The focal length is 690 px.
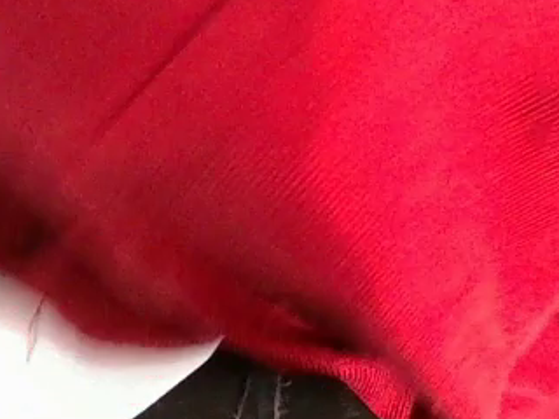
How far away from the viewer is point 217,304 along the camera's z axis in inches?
4.81

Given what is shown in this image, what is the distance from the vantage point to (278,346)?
112mm

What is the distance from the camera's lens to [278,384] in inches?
3.76

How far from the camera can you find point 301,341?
0.379 feet

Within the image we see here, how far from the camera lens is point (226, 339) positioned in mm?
115

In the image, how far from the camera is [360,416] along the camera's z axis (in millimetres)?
84

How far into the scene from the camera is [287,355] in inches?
4.25

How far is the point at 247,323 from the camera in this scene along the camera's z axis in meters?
0.123
